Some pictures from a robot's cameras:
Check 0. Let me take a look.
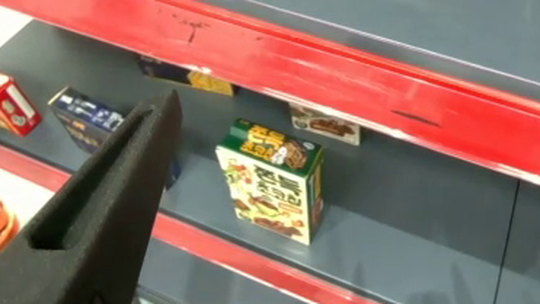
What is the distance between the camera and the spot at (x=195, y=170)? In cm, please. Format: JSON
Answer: {"result_cm": 72}
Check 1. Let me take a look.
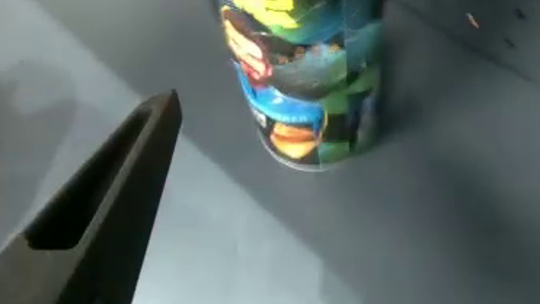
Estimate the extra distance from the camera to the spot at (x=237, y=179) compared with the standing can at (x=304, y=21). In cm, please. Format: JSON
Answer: {"result_cm": 12}
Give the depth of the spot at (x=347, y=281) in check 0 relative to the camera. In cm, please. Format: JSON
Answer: {"result_cm": 62}
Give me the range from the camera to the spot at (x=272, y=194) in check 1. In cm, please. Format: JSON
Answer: {"result_cm": 28}
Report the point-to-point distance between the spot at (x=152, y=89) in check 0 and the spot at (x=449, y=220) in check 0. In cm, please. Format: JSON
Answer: {"result_cm": 49}
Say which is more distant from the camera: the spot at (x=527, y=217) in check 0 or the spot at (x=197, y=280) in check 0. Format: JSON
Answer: {"result": "spot at (x=197, y=280) in check 0"}
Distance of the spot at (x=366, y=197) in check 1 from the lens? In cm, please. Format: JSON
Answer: {"result_cm": 27}
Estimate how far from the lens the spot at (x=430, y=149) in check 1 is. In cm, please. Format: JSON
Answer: {"result_cm": 27}
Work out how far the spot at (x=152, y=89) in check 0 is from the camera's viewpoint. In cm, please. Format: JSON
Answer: {"result_cm": 79}
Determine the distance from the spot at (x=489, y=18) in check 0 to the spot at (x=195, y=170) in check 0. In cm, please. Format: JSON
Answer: {"result_cm": 52}
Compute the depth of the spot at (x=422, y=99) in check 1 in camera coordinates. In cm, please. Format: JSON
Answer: {"result_cm": 28}
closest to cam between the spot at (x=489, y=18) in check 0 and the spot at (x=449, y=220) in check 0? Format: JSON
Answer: {"result": "spot at (x=489, y=18) in check 0"}
